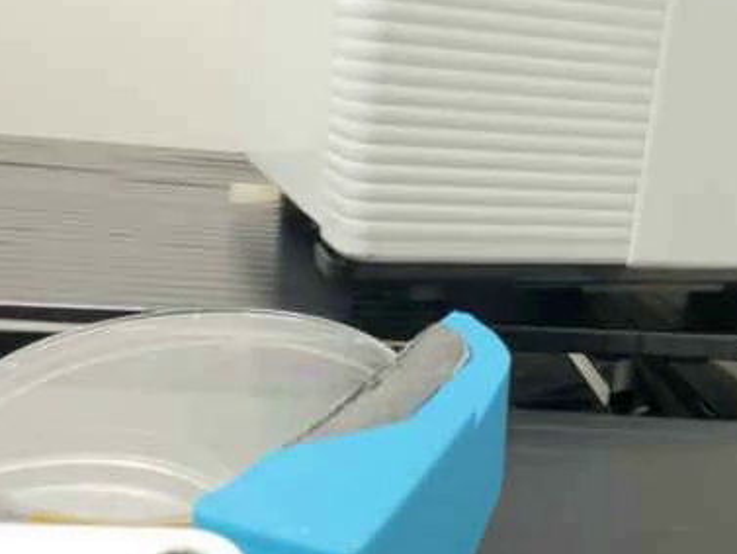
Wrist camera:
Query: does the surface at [49, 73] exceed 56 cm in distance from the camera
Result: Yes.
Query: Nearer to camera: the surface at [540, 169], or the surface at [366, 320]?
Result: The surface at [540, 169].
Query: Is it the surface at [499, 122] or the surface at [14, 224] that's farther from the camera?
Result: The surface at [14, 224].
Query: More than 50 cm between the camera and the surface at [528, 421]?
Result: No.
Query: Give me the depth of the surface at [429, 183]. Give it in centimetres. Roughly is fine.
Result: About 34 cm.
Query: The surface at [429, 183] to the surface at [49, 73], how far (centimetres)? Roughly is fine.
Result: About 89 cm.
